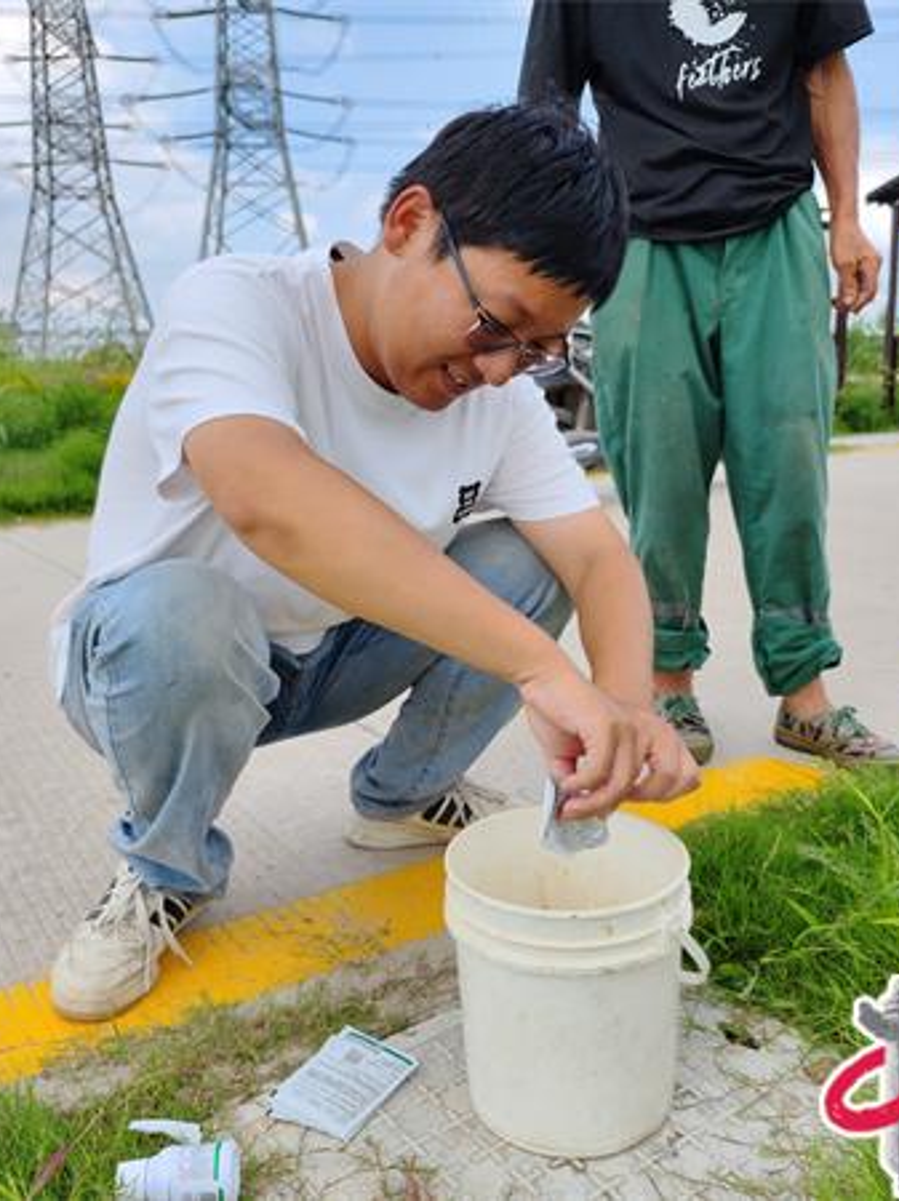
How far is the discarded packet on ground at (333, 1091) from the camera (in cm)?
128.9
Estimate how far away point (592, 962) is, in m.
1.145
